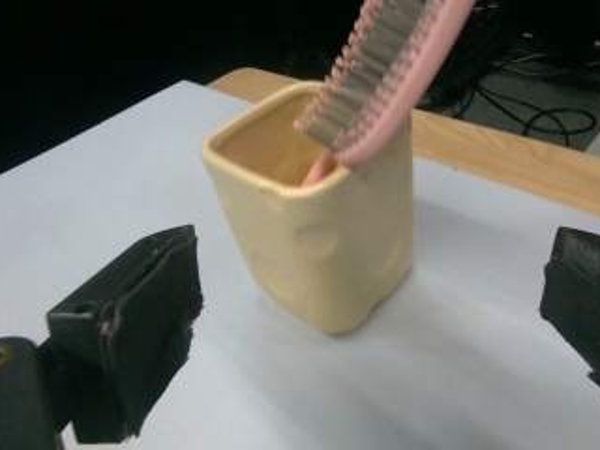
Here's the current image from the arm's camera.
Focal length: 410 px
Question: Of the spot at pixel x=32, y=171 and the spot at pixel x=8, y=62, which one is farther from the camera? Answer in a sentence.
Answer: Between the spot at pixel x=8, y=62 and the spot at pixel x=32, y=171, the one lying at greater depth is the spot at pixel x=8, y=62.

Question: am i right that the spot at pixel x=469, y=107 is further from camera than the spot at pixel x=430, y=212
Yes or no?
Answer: yes

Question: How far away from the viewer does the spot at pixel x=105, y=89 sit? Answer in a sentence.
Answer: The estimated depth of the spot at pixel x=105, y=89 from the camera is 1147mm.

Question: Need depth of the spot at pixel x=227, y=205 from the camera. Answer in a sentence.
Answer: The z-distance from the camera to the spot at pixel x=227, y=205 is 203mm.

